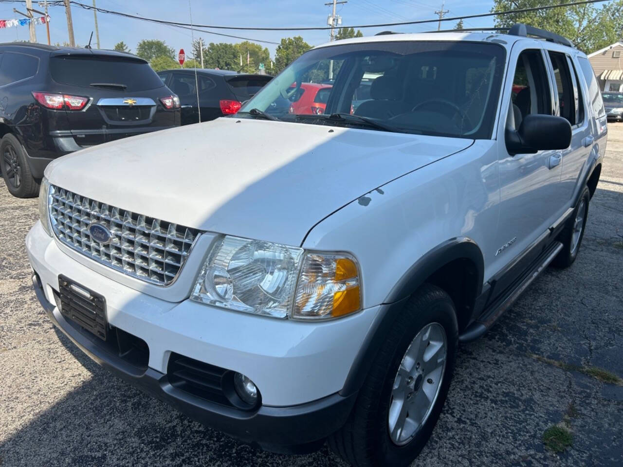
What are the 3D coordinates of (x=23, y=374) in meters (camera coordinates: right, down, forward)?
(-1.55, 0.76, 2.64)

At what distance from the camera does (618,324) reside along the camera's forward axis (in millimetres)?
3564

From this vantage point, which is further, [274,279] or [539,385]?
[539,385]

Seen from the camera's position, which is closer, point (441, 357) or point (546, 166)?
point (441, 357)

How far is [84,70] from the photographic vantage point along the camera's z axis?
18.9 ft

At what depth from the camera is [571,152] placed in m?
3.55

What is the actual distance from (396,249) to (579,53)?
3708 millimetres

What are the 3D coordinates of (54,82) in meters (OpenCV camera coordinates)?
(-2.87, -1.69, 5.48)

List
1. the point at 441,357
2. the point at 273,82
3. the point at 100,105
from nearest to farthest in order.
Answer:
1. the point at 441,357
2. the point at 273,82
3. the point at 100,105

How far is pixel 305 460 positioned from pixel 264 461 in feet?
0.59

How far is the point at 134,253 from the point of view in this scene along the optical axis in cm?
183

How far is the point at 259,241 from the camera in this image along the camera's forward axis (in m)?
1.59

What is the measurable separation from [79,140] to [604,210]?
706cm

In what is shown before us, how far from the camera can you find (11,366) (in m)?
2.71

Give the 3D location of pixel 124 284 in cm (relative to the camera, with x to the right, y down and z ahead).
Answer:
(-71, 19, 186)

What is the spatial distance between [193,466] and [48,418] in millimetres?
798

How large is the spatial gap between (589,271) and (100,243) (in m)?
4.40

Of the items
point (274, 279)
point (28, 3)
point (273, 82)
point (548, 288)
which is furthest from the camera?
point (28, 3)

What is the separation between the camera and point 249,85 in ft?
29.0

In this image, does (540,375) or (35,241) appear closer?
(35,241)

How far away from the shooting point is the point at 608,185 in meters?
9.05

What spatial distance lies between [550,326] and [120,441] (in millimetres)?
2893

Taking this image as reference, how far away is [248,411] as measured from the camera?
1.59 metres
